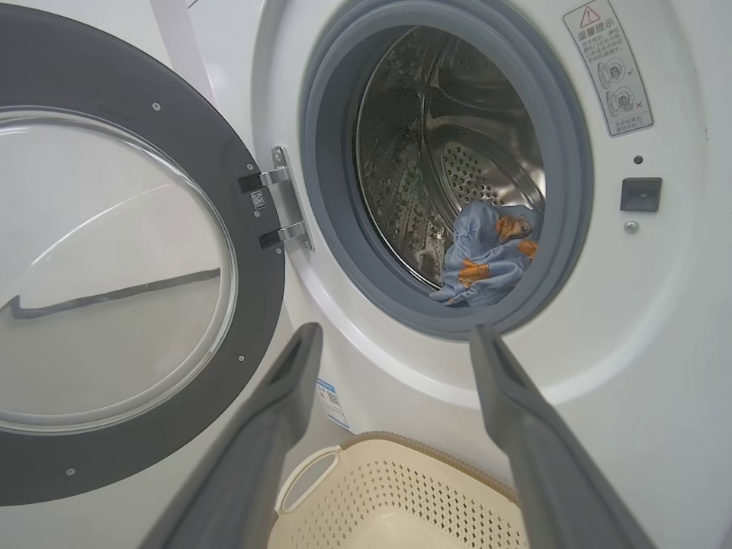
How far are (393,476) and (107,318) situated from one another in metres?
0.434

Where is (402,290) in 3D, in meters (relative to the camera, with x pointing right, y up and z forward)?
(0.048, -0.022, 0.500)

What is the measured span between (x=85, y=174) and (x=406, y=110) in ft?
1.671

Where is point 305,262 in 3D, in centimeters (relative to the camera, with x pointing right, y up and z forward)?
(-9.3, 1.7, 57.3)

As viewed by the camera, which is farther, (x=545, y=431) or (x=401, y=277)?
(x=401, y=277)

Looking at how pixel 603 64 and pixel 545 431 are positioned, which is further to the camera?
pixel 603 64

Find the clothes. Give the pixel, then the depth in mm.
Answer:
[488, 255], 420 mm

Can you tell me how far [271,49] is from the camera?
43.3 centimetres

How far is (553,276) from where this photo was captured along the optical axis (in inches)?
11.94

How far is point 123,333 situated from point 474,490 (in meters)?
0.472

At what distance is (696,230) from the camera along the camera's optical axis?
0.703ft

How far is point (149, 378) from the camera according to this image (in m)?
0.474

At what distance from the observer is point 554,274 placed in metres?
0.303

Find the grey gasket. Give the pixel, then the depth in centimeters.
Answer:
(325, 191), 49.1 centimeters

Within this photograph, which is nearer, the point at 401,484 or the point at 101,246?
the point at 101,246

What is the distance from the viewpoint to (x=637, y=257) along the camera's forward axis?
10.07 inches

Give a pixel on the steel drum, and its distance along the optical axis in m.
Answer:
(447, 137), 0.735 m

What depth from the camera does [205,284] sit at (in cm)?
49.7

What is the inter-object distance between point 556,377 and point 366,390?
0.308 m

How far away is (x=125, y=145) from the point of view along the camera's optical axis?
43.0 cm
